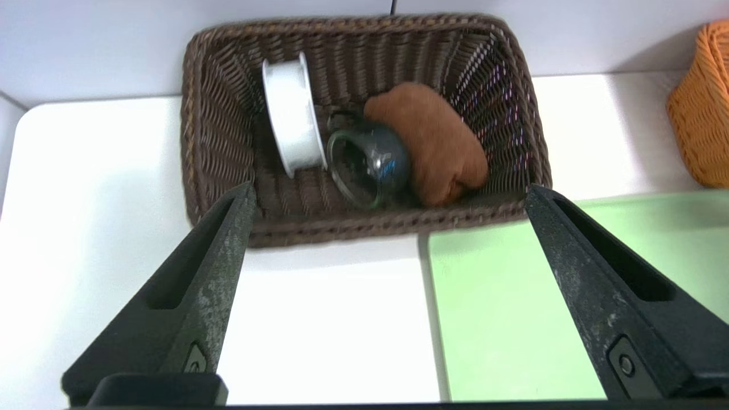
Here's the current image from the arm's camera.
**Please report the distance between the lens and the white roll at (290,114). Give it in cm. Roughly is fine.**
Approx. 31 cm

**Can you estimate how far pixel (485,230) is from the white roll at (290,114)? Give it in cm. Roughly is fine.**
Approx. 24 cm

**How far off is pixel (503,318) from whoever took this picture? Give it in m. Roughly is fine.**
Approx. 0.37 m

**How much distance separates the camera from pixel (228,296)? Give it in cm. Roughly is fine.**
Approx. 10 cm

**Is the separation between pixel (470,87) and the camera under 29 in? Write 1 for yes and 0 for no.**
1

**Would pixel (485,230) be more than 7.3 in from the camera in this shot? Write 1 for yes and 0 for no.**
1

